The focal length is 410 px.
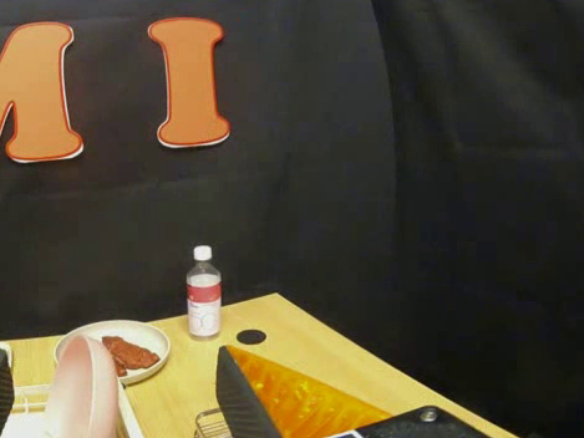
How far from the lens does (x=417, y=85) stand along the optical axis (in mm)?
896

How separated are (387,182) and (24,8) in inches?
35.85

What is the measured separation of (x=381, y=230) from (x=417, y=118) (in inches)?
12.53

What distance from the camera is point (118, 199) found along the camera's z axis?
71.7 cm

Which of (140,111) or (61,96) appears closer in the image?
(61,96)

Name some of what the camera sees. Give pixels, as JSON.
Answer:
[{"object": "water bottle", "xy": [204, 293]}, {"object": "pink plate", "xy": [81, 427]}]

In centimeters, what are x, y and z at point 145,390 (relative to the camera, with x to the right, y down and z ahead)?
(-19.0, 29.6, 53.1)

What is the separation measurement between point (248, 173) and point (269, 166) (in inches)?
2.17

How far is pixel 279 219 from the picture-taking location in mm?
932

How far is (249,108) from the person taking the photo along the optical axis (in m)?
0.828

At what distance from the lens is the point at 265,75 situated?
2.738ft

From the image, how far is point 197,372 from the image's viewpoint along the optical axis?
0.597 meters

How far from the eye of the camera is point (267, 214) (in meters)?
0.910

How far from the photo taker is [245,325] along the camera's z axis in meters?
0.757

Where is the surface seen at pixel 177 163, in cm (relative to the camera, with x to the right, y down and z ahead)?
(-22.1, -12.4, 76.6)

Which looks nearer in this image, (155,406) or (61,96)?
(155,406)

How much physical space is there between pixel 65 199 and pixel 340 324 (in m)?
0.801

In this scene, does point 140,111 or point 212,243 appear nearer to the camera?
point 140,111
